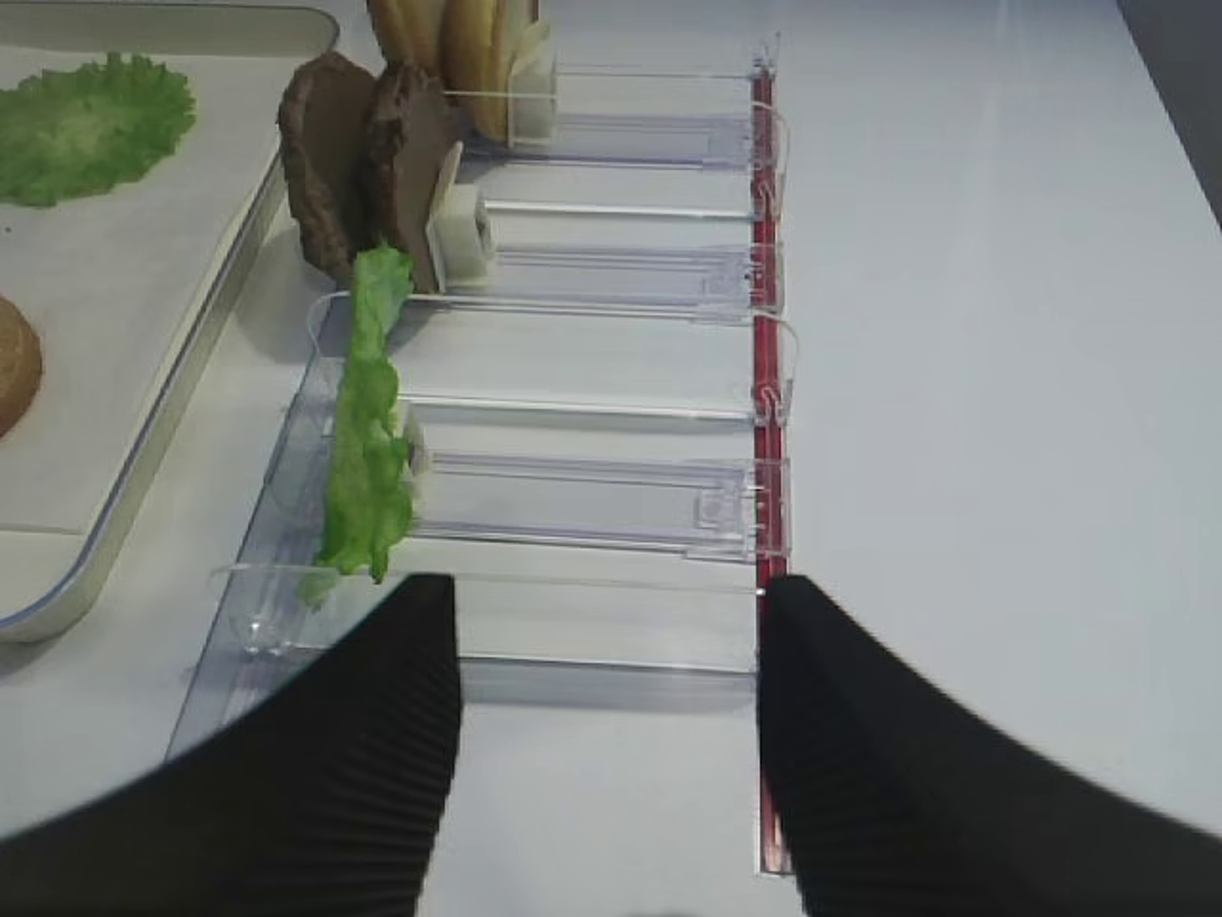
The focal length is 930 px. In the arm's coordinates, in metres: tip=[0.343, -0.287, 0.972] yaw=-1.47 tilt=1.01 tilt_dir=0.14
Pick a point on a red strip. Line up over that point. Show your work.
Red strip: pixel (766, 384)
Spot straight below the gripper: (646, 888)
Offset right in the image: about 0.053 m
Offset up in the image: about 0.184 m
Image right, in the arm's axes = (cos(yaw), sin(yaw)) = (cos(-1.47), sin(-1.47)) = (0.101, -0.995)
Image up, in the arm's axes = (-sin(yaw), cos(yaw)) = (0.995, 0.101)
Move = offset right * image right + offset up * image up = 0.053 * (0.101, -0.995) + 0.184 * (0.995, 0.101) = (0.188, -0.034) m
Goal = tip + move = (0.343, -0.287) + (0.188, -0.034) = (0.531, -0.321) m
Length of the move = sqrt(0.188^2 + (-0.034)^2) = 0.191 m
Lined up to begin with (within 0.02 m)? 0.191 >= 0.02, so no
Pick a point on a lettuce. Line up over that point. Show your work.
Lettuce: pixel (365, 438)
Spot straight below the gripper: (646, 888)
Offset right in the image: about -0.072 m
Offset up in the image: about 0.096 m
Image right, in the arm's axes = (cos(yaw), sin(yaw)) = (cos(-1.47), sin(-1.47)) = (0.101, -0.995)
Image up, in the arm's axes = (-sin(yaw), cos(yaw)) = (0.995, 0.101)
Move = offset right * image right + offset up * image up = -0.072 * (0.101, -0.995) + 0.096 * (0.995, 0.101) = (0.088, 0.081) m
Goal = tip + move = (0.343, -0.287) + (0.088, 0.081) = (0.431, -0.206) m
Length of the move = sqrt(0.088^2 + 0.081^2) = 0.120 m
Lined up to begin with (within 0.02 m)? 0.120 >= 0.02, so no
